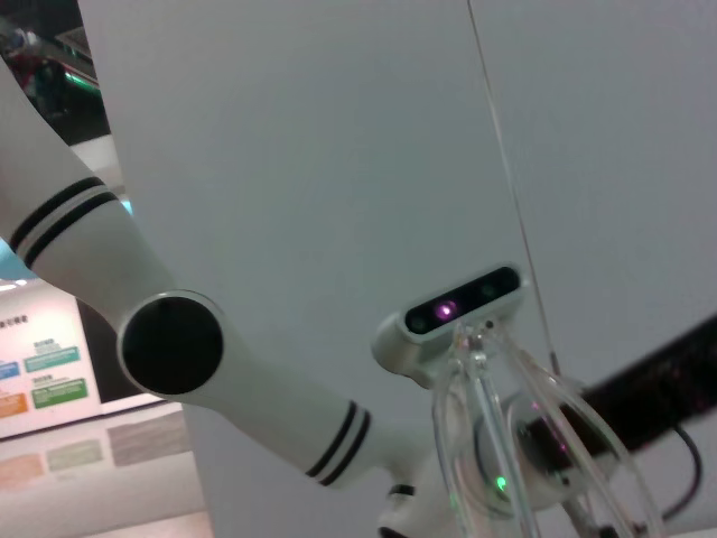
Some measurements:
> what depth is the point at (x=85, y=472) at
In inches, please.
approx. 193.8 inches
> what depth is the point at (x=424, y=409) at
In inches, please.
approx. 26.9 inches
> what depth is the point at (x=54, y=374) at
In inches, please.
approx. 228.9 inches
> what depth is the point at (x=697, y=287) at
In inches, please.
approx. 25.8 inches
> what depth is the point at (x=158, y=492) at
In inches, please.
approx. 165.9 inches
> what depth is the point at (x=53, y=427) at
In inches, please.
approx. 237.6 inches
